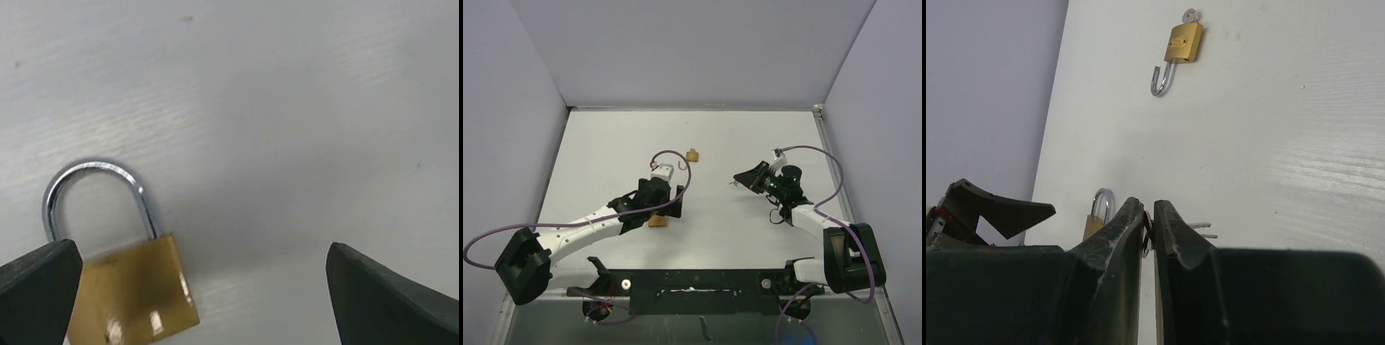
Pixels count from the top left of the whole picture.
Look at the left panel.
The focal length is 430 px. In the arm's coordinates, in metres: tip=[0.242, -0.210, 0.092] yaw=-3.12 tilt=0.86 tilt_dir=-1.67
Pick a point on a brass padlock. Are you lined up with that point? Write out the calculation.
Brass padlock: at (131, 304)
Spot straight below the gripper: (187, 225)
Offset right in the image ≈ -0.029 m
Offset up in the image ≈ -0.039 m
Image right, in the arm's axes = (cos(yaw), sin(yaw)) = (cos(-3.12), sin(-3.12)) = (-1.000, -0.022)
Image up, in the arm's axes = (-sin(yaw), cos(yaw)) = (0.022, -1.000)
Move = offset right * image right + offset up * image up = -0.029 * (-1.000, -0.022) + (-0.039) * (0.022, -1.000) = (0.028, 0.040) m
New position = tip + move = (0.242, -0.210) + (0.028, 0.040) = (0.270, -0.170) m
Length of the move = sqrt(0.028^2 + 0.040^2) = 0.049 m
Lined up (within 0.02 m)? 0.049 >= 0.02, so no
